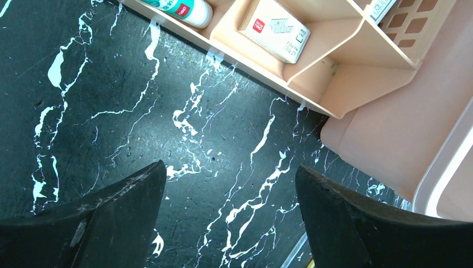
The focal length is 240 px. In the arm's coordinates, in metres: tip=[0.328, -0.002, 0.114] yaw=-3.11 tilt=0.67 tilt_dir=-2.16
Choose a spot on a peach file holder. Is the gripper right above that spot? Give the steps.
Peach file holder: pixel (360, 61)
Spot straight below the gripper: (188, 124)
Error right in the image ≈ 0.167 m
Error up in the image ≈ 0.058 m
Image right, in the arm's axes = (cos(yaw), sin(yaw)) = (cos(-3.11), sin(-3.11)) = (-1.000, -0.032)
Image up, in the arm's axes = (-sin(yaw), cos(yaw)) = (0.032, -1.000)
Move = error right × image right + error up × image up = 0.167 × (-1.000, -0.032) + 0.058 × (0.032, -1.000) = (-0.165, -0.063) m
Goal = tip + move = (0.328, -0.002) + (-0.165, -0.063) = (0.163, -0.065) m
Length of the move = √((-0.165)² + (-0.063)²) = 0.177 m
Lined up (within 0.02 m)? 0.177 ≥ 0.02, so no
